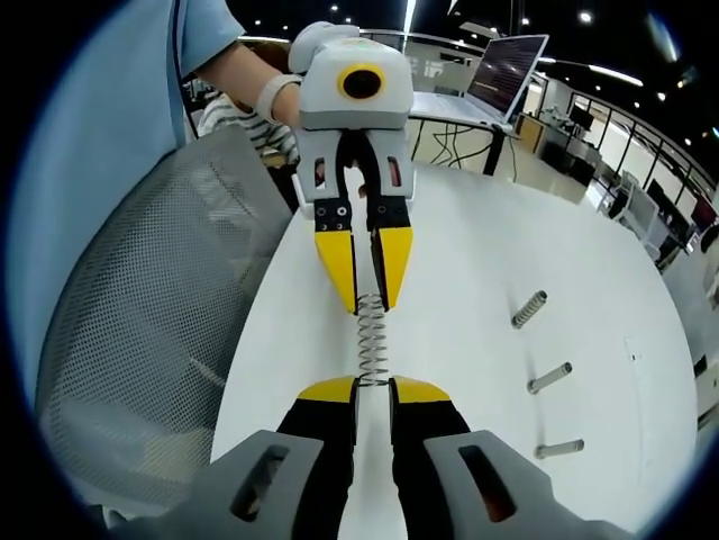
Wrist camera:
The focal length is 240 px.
### What's the depth of the spring seen at (372,338) in this frame (centimetres)?
Around 14.1 cm.

### Range to the surface at (274,242) (centimetres)?
Around 31.4 cm.

### Estimate the camera's range to the surface at (254,212). Use centimetres.
Around 28.4 cm.

### Does the surface at (462,289) lie beyond 60 cm of the camera?
No.

